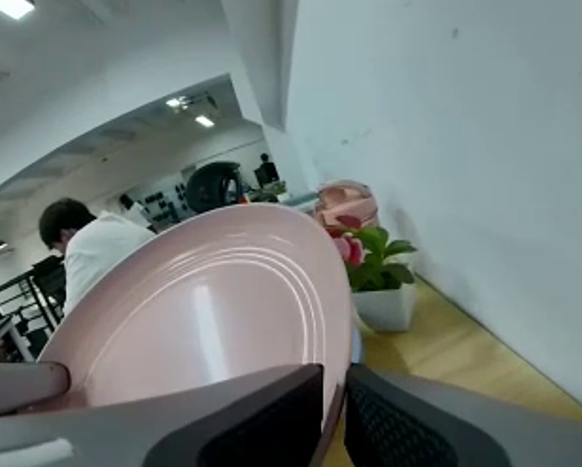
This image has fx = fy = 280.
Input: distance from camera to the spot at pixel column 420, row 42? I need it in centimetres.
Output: 20.6 cm.
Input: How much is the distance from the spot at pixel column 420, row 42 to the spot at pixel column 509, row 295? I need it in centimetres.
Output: ~24.5 cm
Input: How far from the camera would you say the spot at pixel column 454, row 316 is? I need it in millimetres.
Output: 301 mm from the camera.
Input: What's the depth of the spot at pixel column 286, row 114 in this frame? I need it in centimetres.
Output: 183.0 cm, roughly.
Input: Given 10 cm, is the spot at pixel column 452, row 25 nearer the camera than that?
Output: no
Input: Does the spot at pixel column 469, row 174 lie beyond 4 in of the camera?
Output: yes
